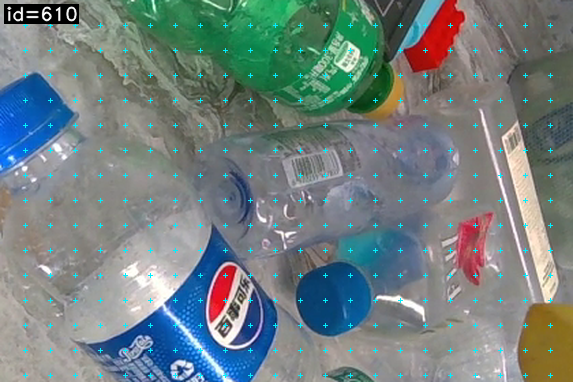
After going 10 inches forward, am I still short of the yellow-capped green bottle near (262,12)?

No.

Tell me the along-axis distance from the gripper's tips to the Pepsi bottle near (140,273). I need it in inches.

2.0 inches.

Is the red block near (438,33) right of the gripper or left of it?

Right.

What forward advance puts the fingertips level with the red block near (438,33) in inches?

11.8 inches.

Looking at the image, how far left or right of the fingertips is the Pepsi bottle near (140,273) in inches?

Left by 1.2 inches.

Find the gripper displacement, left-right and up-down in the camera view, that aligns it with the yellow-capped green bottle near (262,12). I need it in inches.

Right by 0.2 inches and up by 1.1 inches.

